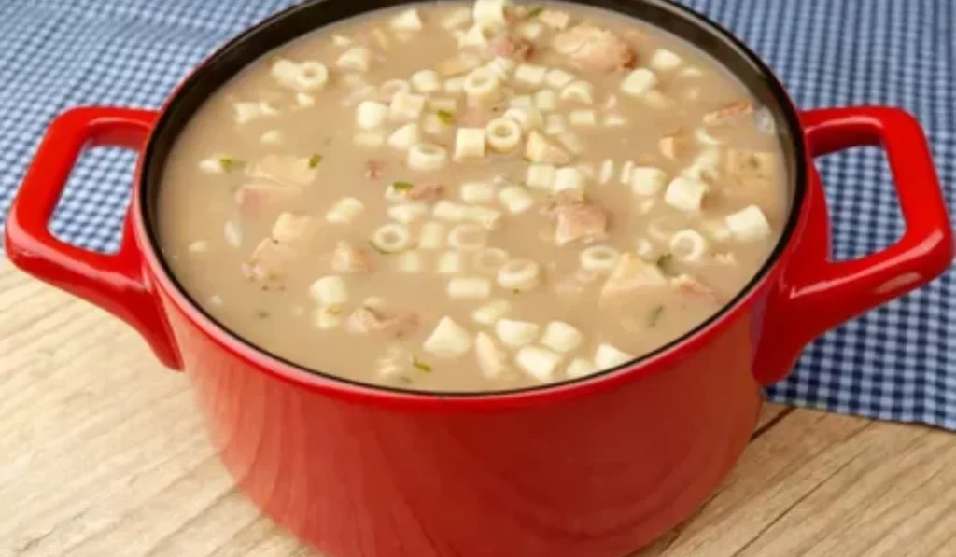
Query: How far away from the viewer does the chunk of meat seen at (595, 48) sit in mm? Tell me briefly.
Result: The camera sees the chunk of meat seen at (595, 48) at a depth of 738mm.
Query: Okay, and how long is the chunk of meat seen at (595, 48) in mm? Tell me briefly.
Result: The length of the chunk of meat seen at (595, 48) is about 30mm.
